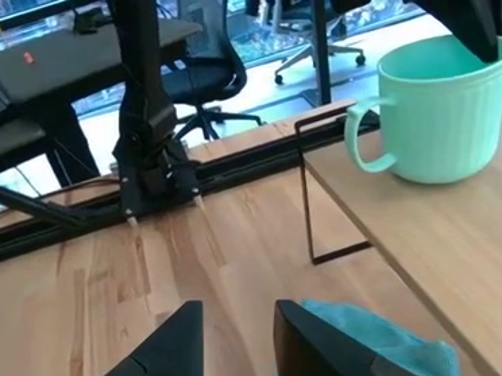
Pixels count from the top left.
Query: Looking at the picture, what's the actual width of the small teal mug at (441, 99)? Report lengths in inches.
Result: 3.5 inches
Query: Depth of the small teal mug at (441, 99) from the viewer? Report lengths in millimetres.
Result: 295 millimetres
